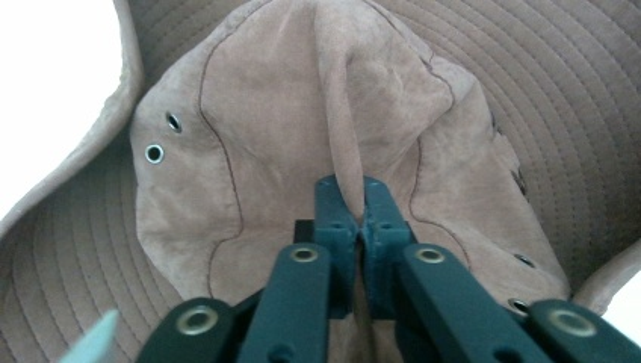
Query: Is the spot at pixel <566, 254> at less than 150mm from the camera? (yes/no)
Result: no
Query: Is the spot at pixel <49, 79> at less than 100mm from the camera? (yes/no)
Result: no
Query: Is the spot at pixel <79, 103> at less than 300mm from the camera? (yes/no)
Result: yes
Query: Is the spot at pixel <516, 46> at less than 120mm from the camera? (yes/no)
Result: no
Query: Is the spot at pixel <108, 21> at less than 98mm from the camera? (yes/no)
Result: no
Query: Is the spot at pixel <555, 195> at less than 80mm from the camera? (yes/no)
Result: no
